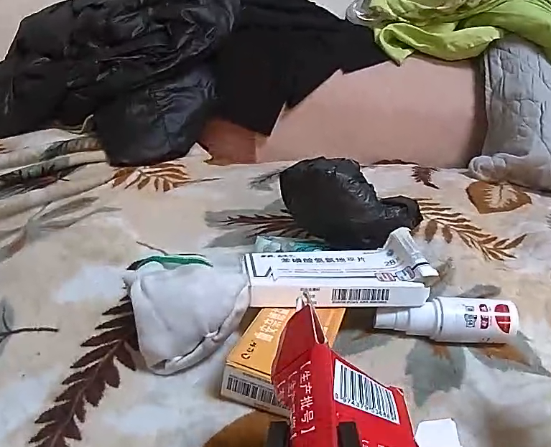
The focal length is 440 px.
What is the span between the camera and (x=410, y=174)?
24.48 inches

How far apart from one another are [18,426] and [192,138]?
1.582ft

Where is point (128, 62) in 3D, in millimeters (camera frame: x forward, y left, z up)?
(577, 208, 236)

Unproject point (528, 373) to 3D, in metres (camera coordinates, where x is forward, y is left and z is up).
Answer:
(0.237, -0.162, -0.090)

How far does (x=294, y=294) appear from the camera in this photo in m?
0.255

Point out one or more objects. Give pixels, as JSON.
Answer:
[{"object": "red carton", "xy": [345, 417]}]

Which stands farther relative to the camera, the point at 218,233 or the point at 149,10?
the point at 149,10

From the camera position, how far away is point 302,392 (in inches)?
4.25

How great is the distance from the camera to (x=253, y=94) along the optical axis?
0.658 m

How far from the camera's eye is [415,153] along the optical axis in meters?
0.715

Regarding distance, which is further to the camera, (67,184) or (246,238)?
(67,184)

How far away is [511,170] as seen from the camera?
2.002 feet

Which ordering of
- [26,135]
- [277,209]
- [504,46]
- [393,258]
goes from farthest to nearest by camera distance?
[504,46], [26,135], [277,209], [393,258]

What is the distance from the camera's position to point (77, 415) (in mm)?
191

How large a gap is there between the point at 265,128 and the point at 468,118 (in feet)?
1.162

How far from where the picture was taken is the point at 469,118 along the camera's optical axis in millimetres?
717

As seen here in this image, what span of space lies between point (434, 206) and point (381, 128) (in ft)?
0.785

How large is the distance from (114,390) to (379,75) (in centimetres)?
64.5
